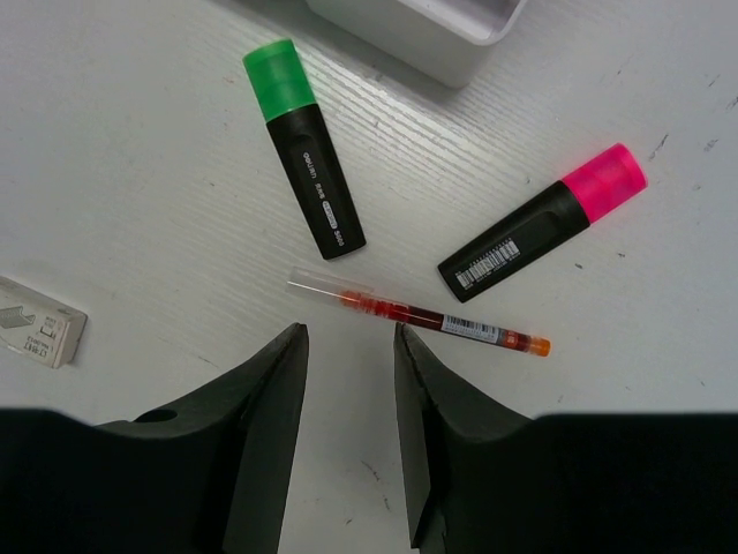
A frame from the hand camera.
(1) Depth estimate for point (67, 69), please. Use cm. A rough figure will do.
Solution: 23 cm.
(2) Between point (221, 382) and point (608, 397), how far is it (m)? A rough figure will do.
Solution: 0.23 m.
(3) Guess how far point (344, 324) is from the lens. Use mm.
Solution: 247 mm.
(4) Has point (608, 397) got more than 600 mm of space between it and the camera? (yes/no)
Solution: No.
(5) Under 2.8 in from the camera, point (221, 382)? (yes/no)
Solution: No.
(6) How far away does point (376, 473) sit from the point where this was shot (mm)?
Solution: 261 mm.
